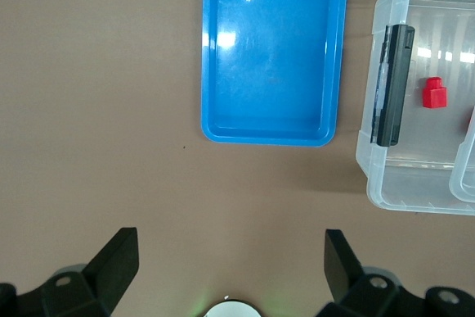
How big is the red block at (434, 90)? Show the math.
Real span ≈ 5.8 cm
Edge pixels: (434, 77), (434, 107)
Apparent span = 107 - 77 = 30 px
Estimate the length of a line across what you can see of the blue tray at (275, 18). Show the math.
Real span ≈ 26.3 cm
Edge pixels: (202, 53), (340, 57)
Apparent span = √((340 - 202)² + (57 - 53)²) = 138 px
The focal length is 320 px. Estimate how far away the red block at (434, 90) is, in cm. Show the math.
Depth = focal length × real span / apparent span = 320 × 5.8 / 30 = 61.9 cm
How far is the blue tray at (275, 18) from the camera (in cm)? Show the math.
Depth = focal length × real span / apparent span = 320 × 26.3 / 138 = 61.0 cm
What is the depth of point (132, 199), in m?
0.691
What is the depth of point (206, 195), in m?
0.685
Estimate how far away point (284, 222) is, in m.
0.692
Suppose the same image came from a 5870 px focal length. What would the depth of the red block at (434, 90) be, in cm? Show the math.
Depth = focal length × real span / apparent span = 5870 × 5.8 / 30 = 1134.9 cm
